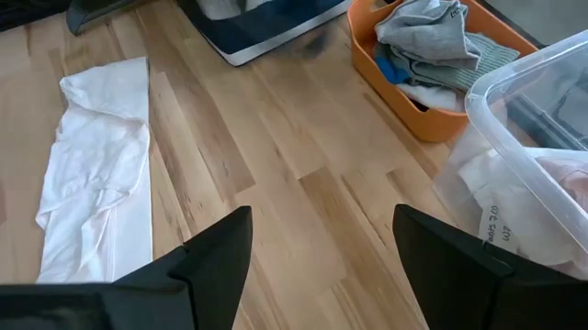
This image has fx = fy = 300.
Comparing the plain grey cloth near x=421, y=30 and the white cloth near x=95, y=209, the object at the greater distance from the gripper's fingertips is the white cloth.
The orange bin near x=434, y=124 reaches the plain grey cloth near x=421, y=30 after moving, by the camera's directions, 0.7 in to the left, 3.9 in up and 0.5 in back.
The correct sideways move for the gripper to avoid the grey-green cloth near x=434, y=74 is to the left.
